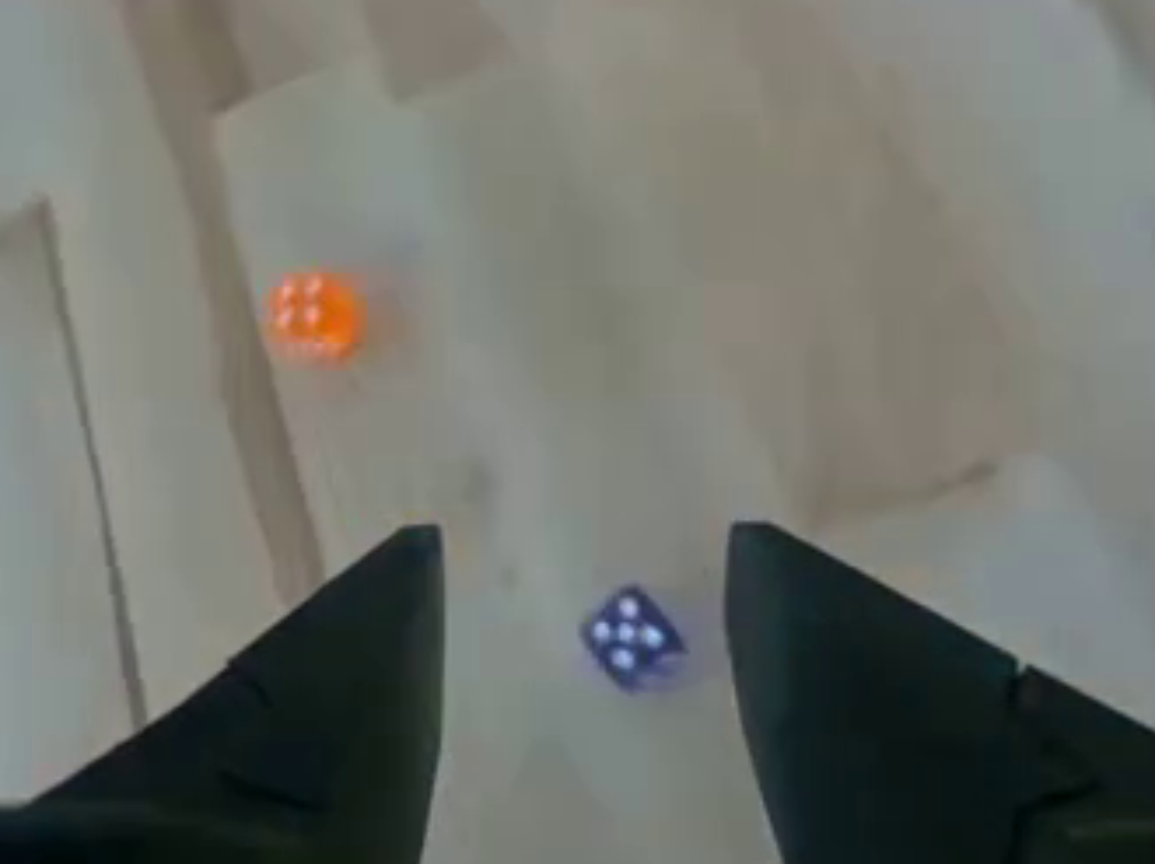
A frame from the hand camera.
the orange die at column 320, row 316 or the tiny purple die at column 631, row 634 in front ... the tiny purple die
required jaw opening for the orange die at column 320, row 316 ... 0.02 meters
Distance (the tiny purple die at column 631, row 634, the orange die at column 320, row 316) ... 0.09 meters
